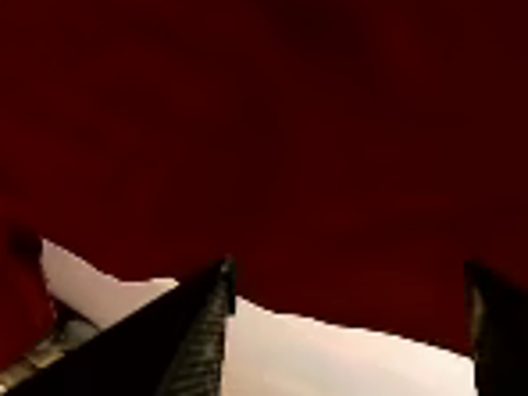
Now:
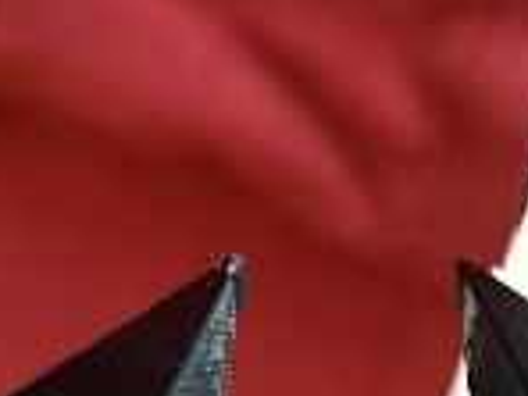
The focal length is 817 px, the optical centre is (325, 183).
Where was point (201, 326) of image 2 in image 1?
on the gripper
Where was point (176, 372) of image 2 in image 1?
on the gripper
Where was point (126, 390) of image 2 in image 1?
on the gripper
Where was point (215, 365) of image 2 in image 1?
on the gripper
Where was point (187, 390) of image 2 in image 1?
on the gripper
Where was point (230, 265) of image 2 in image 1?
on the gripper
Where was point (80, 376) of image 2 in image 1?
on the gripper
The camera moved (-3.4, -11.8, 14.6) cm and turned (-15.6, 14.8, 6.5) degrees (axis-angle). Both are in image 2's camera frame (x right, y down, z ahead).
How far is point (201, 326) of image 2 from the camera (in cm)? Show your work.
Match in image 1: it moves with the camera, so can't triangulate
Estimated depth ≈ 13.3 cm
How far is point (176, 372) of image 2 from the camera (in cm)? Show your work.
Match in image 1: it moves with the camera, so can't triangulate
Estimated depth ≈ 12.1 cm
